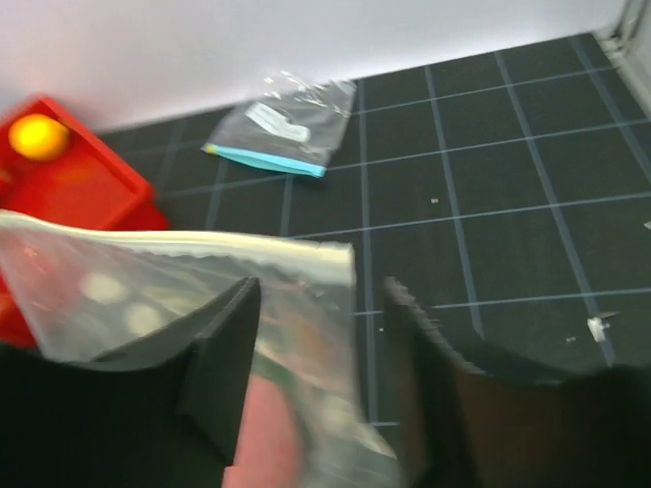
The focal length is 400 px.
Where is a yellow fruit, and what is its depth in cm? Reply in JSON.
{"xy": [39, 137], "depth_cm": 68.2}
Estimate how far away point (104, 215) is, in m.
0.597
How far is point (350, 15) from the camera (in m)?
0.584
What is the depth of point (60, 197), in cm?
64.8
